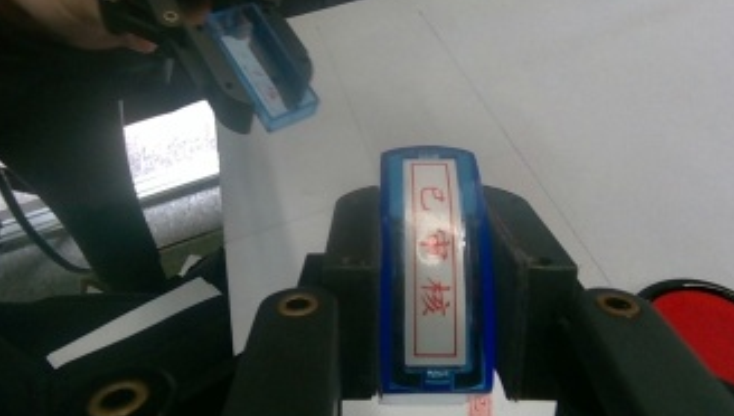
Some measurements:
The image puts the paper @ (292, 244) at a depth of 30.3 cm.
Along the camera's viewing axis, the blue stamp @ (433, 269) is 8.7 cm out.
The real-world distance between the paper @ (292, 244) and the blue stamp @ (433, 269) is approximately 22.4 cm.
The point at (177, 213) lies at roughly 136.7 cm from the camera.
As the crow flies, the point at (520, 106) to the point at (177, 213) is 120.6 cm.
